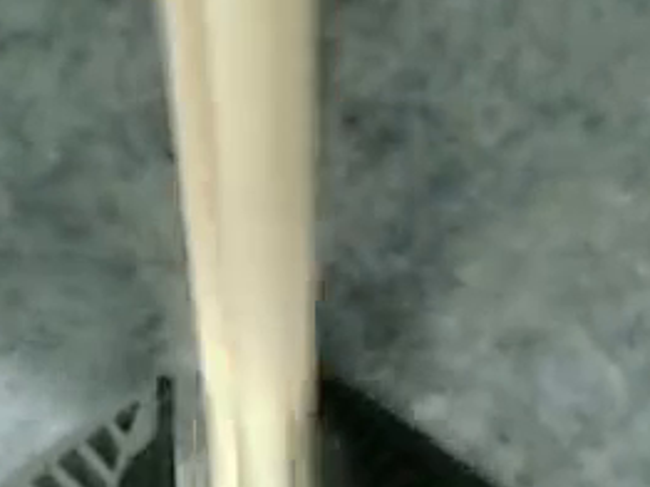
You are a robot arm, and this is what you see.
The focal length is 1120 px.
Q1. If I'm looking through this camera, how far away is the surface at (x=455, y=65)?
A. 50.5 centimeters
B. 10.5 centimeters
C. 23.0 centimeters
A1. B. 10.5 centimeters

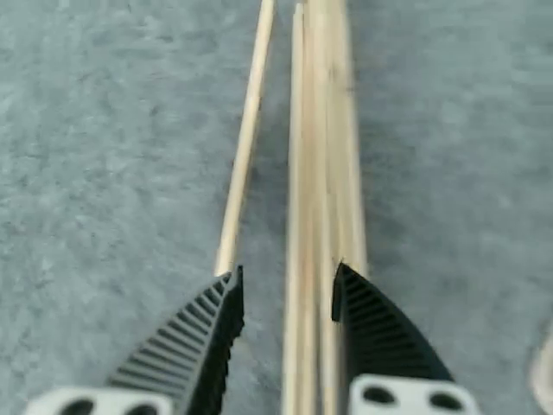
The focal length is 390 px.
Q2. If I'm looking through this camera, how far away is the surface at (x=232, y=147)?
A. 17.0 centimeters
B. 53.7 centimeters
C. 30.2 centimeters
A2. A. 17.0 centimeters

